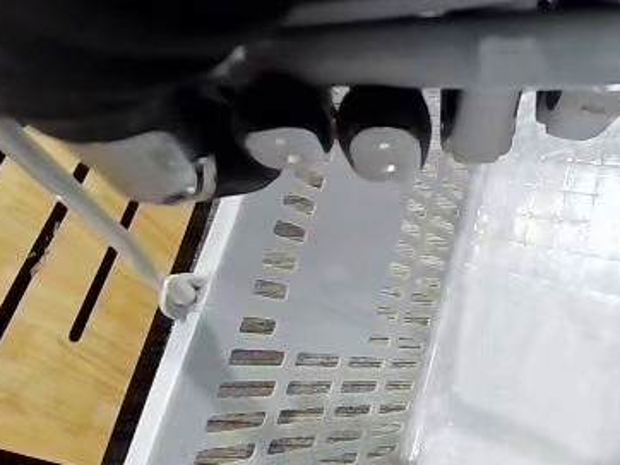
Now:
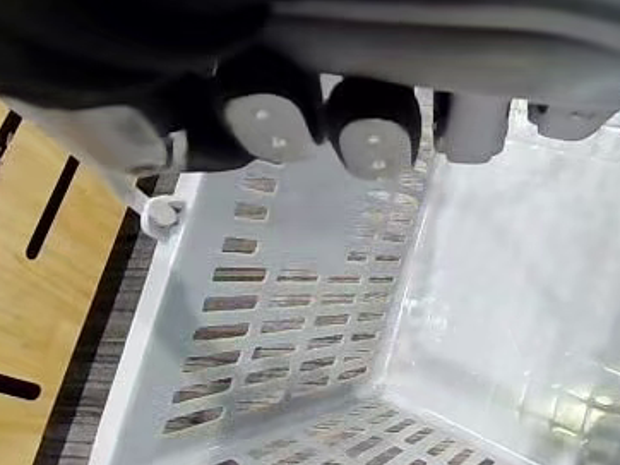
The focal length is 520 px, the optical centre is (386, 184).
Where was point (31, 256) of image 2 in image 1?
[74, 339]
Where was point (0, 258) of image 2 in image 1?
[44, 343]
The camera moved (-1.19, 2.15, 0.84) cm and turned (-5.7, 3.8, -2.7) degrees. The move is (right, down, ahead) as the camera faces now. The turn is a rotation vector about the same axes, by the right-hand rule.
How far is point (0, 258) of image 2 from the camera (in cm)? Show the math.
Same point in image 1: (44, 343)
Lens distortion: small
With the camera's turn undone = (44, 343) rotated by (5.7, -3.8, 2.7) degrees = (-5, 277)
Shift in y = 277 - 258 = 19 px
Pixels from centre = 277 - 184 = 93 px
Depth = (focal length · move down - pixels from centre · move ahead) / shift = (520 · 2.15 - 93 · 0.84) / 19 = (1118 - 78.12) / 19 = 1039.88 / 19 = 54.7 cm
